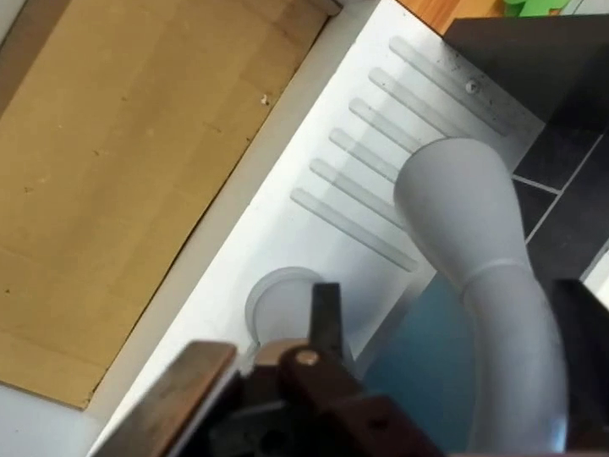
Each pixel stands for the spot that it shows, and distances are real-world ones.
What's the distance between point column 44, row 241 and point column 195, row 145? approx. 11 cm
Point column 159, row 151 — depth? approx. 40 cm
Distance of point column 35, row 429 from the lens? approx. 40 cm
